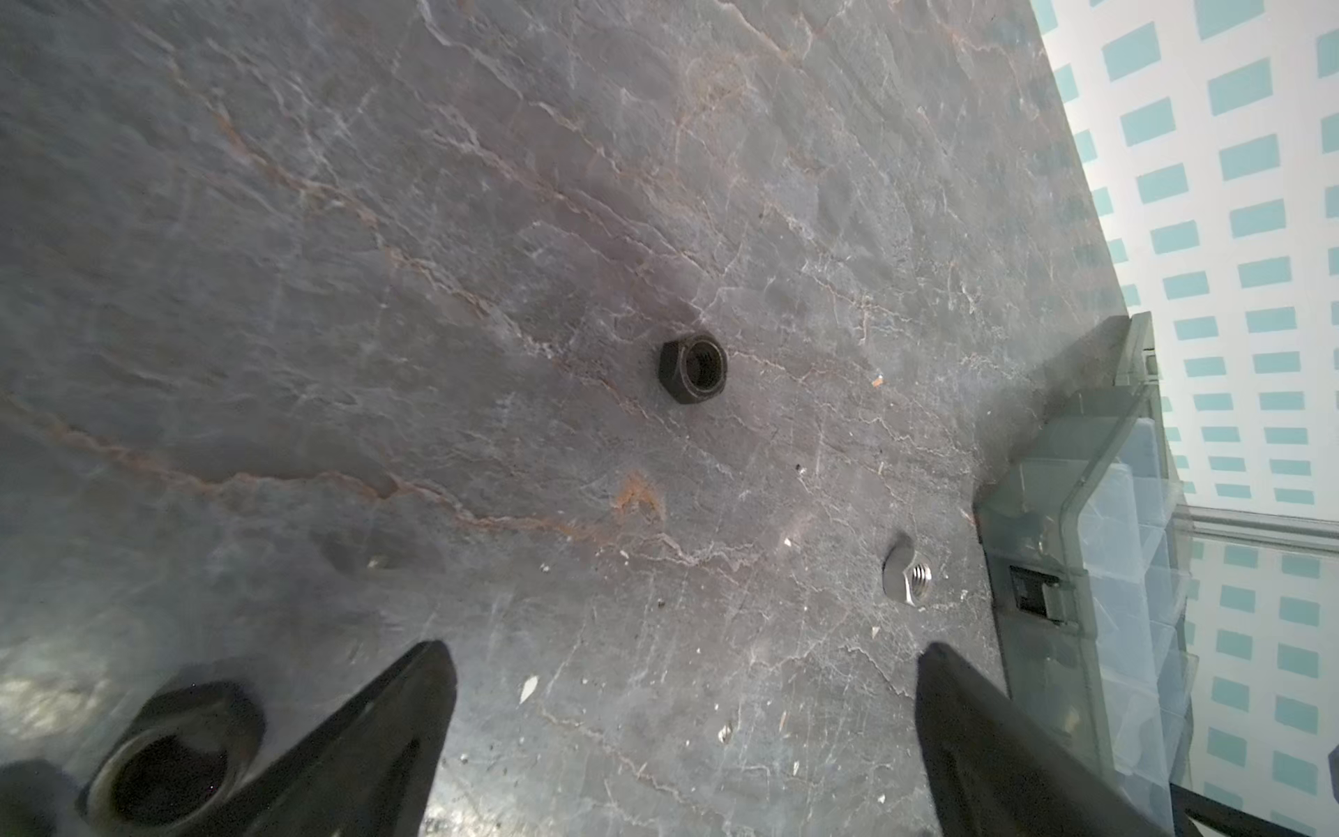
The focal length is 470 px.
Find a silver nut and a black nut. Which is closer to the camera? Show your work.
Silver nut: pixel (909, 577), depth: about 22.3 cm
Black nut: pixel (692, 365), depth: about 16.0 cm
Comparison: 16.0 < 22.3
Closer to the camera: black nut
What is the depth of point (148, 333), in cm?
9.1
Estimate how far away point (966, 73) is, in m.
0.29
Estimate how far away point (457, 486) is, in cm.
12.2
